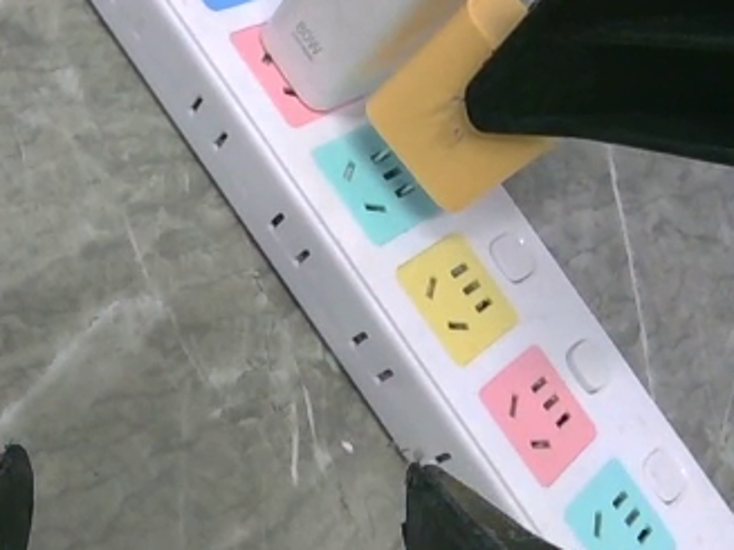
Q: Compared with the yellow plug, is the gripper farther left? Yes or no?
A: Yes.
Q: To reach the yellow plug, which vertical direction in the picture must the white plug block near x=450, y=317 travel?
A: Up.
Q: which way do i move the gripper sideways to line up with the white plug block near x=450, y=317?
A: Right.
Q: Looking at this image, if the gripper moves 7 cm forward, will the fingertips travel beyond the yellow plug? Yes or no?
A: No.
